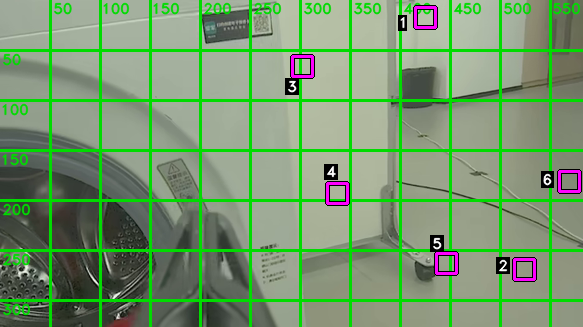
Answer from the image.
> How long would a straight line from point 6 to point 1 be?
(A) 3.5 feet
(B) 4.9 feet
B
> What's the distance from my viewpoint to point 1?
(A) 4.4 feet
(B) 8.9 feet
B
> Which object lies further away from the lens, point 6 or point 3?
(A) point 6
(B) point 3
A
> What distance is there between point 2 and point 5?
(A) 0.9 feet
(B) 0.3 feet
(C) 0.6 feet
C
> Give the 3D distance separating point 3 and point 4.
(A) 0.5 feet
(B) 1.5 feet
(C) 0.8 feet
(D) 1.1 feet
D
